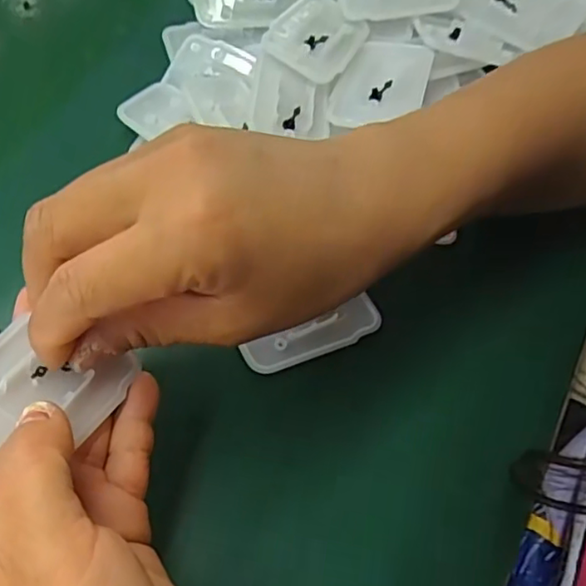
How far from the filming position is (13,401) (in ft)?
0.573

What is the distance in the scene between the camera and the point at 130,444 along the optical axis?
0.191 meters

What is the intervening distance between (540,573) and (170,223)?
0.789ft

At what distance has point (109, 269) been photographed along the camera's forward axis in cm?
15.4

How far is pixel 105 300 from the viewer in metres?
0.157

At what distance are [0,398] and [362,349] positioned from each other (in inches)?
6.50

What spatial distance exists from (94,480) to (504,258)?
22.6 cm

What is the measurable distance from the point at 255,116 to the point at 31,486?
0.764 ft

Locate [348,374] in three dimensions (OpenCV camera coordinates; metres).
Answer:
(0.022, 0.039, 0.277)

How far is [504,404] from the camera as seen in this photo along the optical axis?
0.306 m

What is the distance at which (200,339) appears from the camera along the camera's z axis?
0.190 metres

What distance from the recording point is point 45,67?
35.78 inches

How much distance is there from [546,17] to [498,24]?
0.028 metres

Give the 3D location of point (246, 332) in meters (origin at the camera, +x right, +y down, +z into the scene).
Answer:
(-0.017, 0.014, 0.189)

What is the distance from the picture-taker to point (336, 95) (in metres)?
0.341

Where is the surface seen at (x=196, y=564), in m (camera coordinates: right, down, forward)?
(-0.039, 0.108, 0.221)

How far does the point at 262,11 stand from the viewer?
0.381m

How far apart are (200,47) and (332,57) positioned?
71 millimetres
